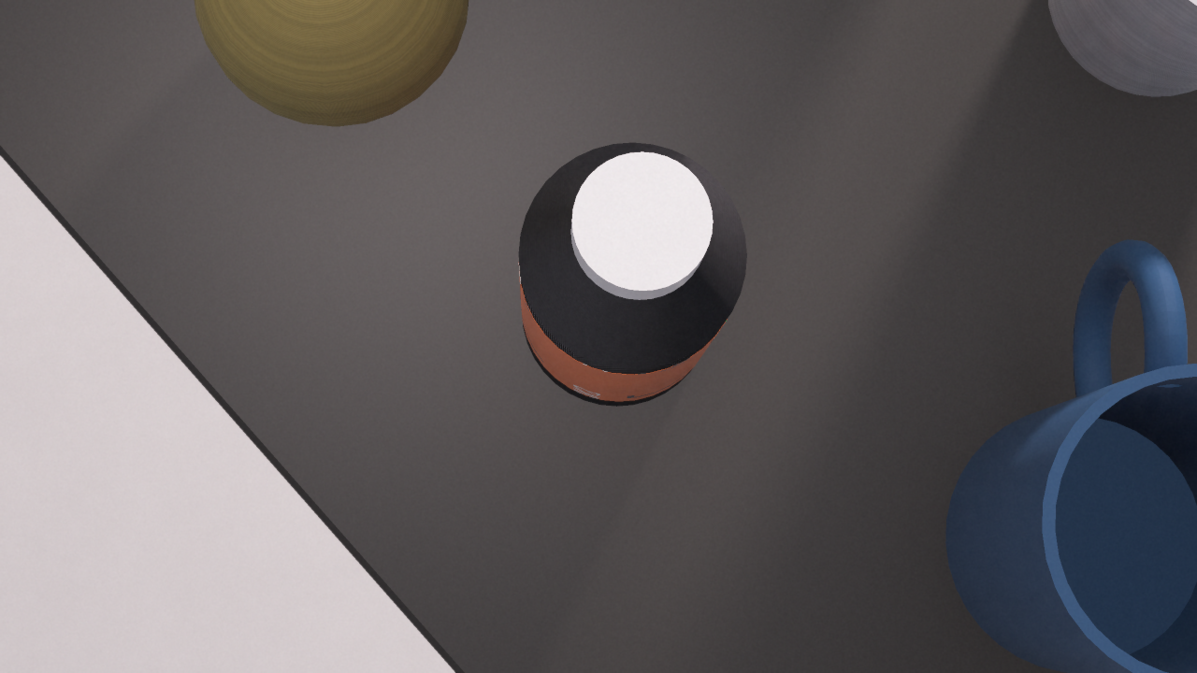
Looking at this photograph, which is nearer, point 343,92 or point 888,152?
point 343,92

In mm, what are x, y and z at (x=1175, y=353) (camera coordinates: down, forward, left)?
(4, 464, -136)

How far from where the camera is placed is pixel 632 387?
500 millimetres

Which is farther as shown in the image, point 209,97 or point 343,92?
point 209,97

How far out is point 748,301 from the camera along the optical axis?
0.555 meters

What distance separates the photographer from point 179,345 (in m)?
0.548

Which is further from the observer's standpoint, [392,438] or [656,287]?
[392,438]

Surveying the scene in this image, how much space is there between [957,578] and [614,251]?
0.582ft

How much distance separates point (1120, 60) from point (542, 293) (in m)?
0.188

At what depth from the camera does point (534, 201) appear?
0.459 m

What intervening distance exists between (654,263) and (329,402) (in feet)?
0.526

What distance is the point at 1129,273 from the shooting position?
479 millimetres

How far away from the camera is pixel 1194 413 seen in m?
0.498

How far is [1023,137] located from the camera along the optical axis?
0.563 meters

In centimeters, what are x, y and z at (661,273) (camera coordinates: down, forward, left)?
(-1.3, 41.7, -1.3)

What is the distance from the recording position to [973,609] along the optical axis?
537mm

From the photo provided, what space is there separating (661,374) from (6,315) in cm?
105.5
